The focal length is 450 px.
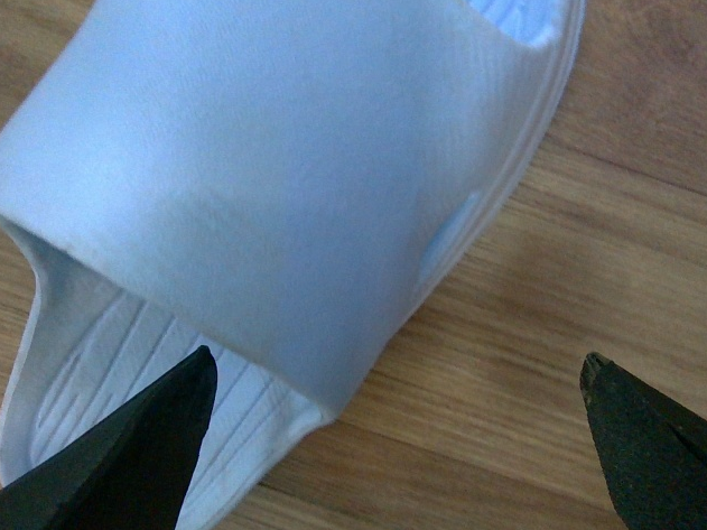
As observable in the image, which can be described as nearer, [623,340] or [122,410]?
[122,410]

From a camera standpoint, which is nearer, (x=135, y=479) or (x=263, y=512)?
(x=135, y=479)

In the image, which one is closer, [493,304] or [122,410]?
[122,410]

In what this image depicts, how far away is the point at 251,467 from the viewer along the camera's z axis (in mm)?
130

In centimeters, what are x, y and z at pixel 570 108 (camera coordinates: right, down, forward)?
(6.4, -4.6, 13.0)

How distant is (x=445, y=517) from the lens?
145mm

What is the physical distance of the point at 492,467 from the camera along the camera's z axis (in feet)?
0.468

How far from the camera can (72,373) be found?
128 millimetres

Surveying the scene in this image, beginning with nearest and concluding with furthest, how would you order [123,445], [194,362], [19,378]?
[123,445] → [194,362] → [19,378]

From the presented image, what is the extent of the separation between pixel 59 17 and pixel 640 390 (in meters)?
0.173

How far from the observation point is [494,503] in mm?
144

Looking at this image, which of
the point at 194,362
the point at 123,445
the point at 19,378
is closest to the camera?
the point at 123,445

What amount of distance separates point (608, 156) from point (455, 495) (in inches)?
4.58

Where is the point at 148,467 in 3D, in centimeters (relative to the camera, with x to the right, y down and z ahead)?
(-3.4, 3.3, 7.3)

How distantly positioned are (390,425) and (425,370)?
0.022 m

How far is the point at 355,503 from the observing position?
0.478 feet

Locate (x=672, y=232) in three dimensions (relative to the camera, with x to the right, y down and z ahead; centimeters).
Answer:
(9.6, -1.0, 13.3)

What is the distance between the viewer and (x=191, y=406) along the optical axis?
0.086 m

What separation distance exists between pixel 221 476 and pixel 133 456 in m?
0.068

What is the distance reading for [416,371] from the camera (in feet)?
0.463

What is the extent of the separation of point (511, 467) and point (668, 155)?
107 mm

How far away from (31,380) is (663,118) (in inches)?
7.81

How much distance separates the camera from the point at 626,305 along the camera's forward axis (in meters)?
0.135
